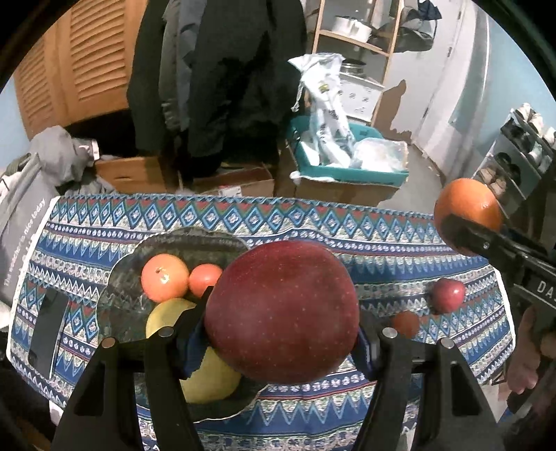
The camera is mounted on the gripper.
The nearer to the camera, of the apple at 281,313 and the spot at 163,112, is the apple at 281,313.
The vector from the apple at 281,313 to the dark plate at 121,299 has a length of 293 millimeters.
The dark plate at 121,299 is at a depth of 240 millimeters.
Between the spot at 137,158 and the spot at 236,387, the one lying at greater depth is the spot at 137,158.
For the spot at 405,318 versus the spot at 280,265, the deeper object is the spot at 405,318.
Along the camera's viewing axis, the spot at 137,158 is 628 millimeters out.
